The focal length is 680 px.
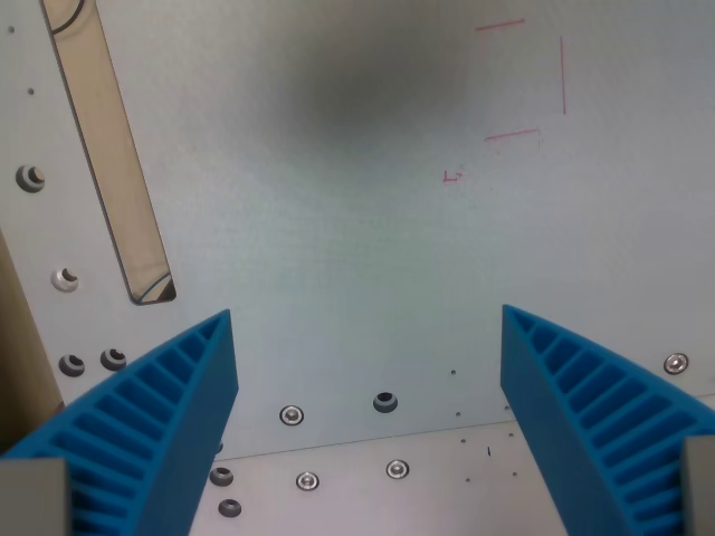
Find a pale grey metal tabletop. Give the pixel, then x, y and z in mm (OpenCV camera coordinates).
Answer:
[358,268], at (0, -8, 356)

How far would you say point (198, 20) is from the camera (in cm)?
30.6

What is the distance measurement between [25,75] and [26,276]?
0.100 metres

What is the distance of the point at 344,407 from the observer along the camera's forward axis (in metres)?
0.389

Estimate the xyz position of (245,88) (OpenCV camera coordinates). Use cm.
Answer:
(-5.3, -9.1, 31.8)

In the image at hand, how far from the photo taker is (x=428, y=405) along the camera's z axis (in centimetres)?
39.0

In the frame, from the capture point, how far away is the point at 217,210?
341mm

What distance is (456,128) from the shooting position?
32.8 cm

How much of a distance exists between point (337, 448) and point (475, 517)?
0.099 m

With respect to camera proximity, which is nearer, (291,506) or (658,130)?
(658,130)

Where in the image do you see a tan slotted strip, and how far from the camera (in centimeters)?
(112, 156), 32.9 centimeters

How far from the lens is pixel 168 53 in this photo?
0.311 metres

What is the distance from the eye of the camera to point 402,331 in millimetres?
371

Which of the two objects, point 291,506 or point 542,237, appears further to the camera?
point 291,506

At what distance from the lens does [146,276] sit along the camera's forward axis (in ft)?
1.159

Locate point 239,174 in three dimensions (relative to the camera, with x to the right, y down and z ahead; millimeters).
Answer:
(-59, -54, 334)

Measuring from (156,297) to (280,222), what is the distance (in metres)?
0.078

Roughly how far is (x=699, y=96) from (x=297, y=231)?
8.03 inches
